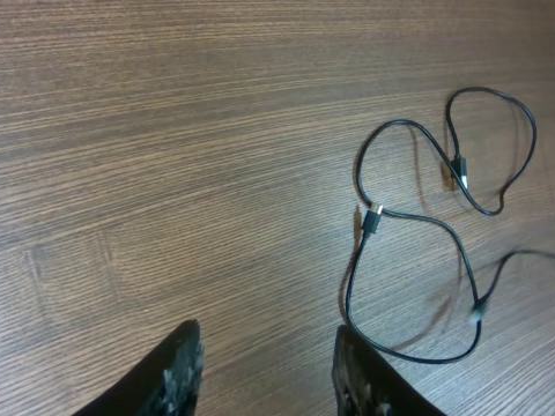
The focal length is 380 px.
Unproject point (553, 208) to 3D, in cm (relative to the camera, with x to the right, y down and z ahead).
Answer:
(30.1, 0.1, 40.9)

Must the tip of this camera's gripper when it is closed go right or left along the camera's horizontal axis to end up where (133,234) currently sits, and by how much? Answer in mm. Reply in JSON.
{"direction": "left", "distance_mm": 82}

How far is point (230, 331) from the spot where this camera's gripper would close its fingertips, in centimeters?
15.3

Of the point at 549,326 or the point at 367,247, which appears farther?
the point at 549,326

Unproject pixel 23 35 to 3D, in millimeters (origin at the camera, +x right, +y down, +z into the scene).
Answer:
(-141, -96, 204)

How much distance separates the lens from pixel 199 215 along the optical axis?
0.237m

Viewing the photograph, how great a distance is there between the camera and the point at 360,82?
305mm

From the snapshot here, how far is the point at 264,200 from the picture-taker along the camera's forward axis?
25.8cm

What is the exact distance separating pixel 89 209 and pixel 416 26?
31.6 cm

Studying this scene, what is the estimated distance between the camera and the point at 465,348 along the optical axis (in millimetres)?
329

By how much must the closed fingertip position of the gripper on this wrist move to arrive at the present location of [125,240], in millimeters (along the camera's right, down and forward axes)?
(-86, -15, 122)

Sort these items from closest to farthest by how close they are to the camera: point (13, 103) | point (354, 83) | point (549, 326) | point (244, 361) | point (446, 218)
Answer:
point (13, 103)
point (244, 361)
point (354, 83)
point (446, 218)
point (549, 326)

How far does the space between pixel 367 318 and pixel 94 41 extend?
263 millimetres

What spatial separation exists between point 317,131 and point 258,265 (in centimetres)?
11.0

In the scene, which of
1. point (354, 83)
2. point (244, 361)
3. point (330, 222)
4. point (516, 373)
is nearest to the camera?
point (244, 361)

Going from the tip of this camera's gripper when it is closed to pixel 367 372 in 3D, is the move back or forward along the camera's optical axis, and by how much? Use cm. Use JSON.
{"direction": "back", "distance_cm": 2.8}

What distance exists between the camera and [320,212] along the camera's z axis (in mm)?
277

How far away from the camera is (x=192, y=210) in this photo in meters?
0.236

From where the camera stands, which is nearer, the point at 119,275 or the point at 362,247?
the point at 119,275

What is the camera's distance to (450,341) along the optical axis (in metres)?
0.322

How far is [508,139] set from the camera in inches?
15.14

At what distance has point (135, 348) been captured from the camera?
0.700ft

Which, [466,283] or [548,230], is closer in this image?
[466,283]

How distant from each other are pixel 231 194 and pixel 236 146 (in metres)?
0.033

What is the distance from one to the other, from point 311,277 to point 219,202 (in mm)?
86

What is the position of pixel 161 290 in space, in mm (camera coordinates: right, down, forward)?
(-69, 49, 223)

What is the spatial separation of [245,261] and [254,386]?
0.265 ft
